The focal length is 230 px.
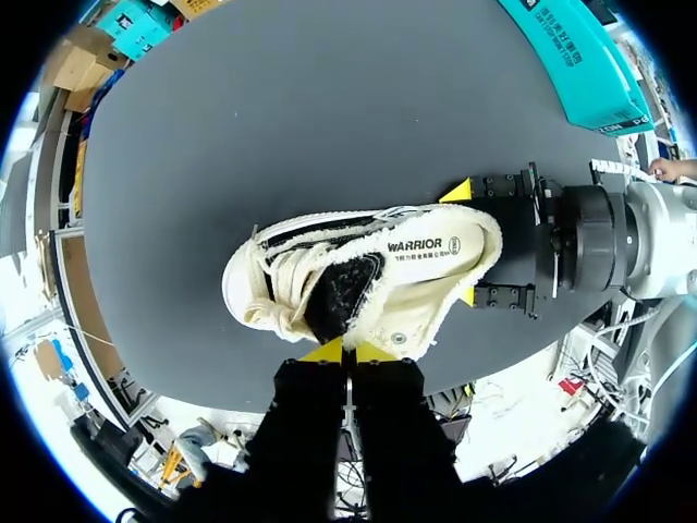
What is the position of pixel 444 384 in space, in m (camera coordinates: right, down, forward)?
(0.123, 0.168, 0.249)

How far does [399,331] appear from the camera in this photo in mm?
147

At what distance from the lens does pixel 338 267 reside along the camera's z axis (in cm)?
15.3

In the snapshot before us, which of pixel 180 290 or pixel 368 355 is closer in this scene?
pixel 368 355

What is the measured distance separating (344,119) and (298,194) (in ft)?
0.296

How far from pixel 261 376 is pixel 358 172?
0.266 metres

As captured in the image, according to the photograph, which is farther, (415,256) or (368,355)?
(415,256)

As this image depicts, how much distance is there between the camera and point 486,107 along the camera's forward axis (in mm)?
194

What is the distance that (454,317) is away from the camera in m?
0.234

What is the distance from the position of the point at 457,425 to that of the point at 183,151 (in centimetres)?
125.2

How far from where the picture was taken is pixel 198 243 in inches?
8.85

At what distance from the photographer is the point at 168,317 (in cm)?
24.2

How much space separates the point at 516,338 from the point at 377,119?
32.3cm

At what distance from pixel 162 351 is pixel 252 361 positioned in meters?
0.181

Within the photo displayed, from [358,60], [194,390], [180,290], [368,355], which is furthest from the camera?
[194,390]

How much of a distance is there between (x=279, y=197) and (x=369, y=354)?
176 mm

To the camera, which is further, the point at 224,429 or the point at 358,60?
the point at 224,429

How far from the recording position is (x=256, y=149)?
0.209 meters

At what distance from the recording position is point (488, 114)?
196 mm

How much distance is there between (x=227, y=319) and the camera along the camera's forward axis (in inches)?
9.37

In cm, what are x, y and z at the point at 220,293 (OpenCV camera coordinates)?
(-15.0, 4.3, 23.3)

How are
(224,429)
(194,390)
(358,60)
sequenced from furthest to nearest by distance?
(224,429) → (194,390) → (358,60)

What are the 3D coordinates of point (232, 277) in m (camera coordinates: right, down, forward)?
(-0.104, 0.019, 0.184)
